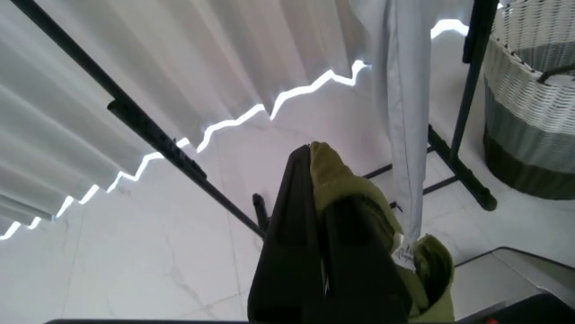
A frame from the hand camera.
Input: Please report the distance between the lens and point (198, 84). [meters] A rough figure will do. Number only.
Output: 1.3
Input: Depth estimate for point (241, 165), please. [meters] A rough figure will do. Number only.
Output: 1.3
Input: For the log: distance between point (471, 123) and point (128, 23), in meters? A rough figure will do. Number only.
Output: 1.3
Input: Give me the depth of point (44, 201). [meters] A rough figure will do. Number only.
Output: 1.5
Input: Along the optical axis, what's the offset from point (471, 123) to point (118, 171), in meters? A rough figure will do. Number only.
Output: 0.4
Input: How far is it from point (241, 165) over to point (118, 171), in meters? A rough figure will do. Number only.
Output: 0.7
Input: How far away from the viewer does point (128, 23) sit, in meters? A rough figure will do. Number only.
Output: 1.0
